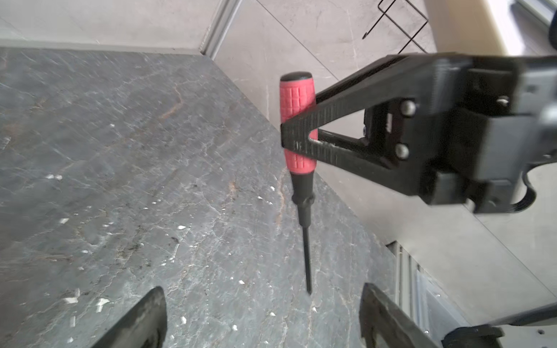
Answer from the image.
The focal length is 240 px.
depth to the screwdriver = 15 centimeters
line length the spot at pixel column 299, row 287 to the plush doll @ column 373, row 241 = not in frame
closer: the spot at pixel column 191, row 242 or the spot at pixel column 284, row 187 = the spot at pixel column 191, row 242
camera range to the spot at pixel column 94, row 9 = 40 centimeters
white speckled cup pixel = no white speckled cup in this image
